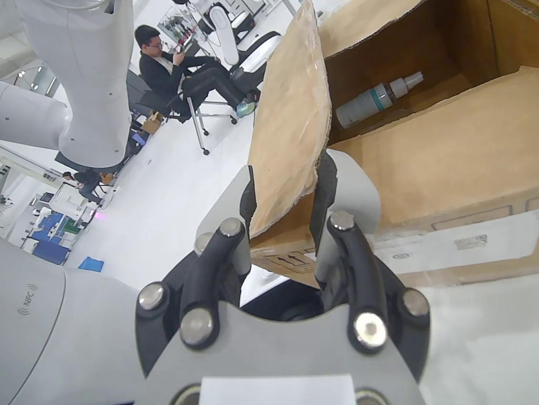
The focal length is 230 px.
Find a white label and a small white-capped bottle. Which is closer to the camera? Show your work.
White label: at (304, 403), depth: about 4.5 cm
Small white-capped bottle: at (383, 96), depth: about 29.4 cm
Comparison: 4.5 < 29.4
Closer: white label
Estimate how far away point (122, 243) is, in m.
2.70
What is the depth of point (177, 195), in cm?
241.0
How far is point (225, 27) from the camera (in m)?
1.98
